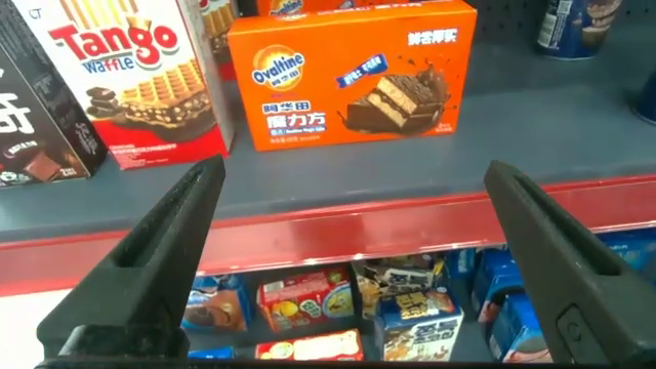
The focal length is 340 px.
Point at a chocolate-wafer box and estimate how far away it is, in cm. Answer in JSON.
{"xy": [133, 63], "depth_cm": 22.6}
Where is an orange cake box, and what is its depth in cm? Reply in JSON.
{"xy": [352, 72], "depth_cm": 24.7}
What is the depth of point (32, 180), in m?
0.271
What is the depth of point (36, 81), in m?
0.233
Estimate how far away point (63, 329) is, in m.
0.065
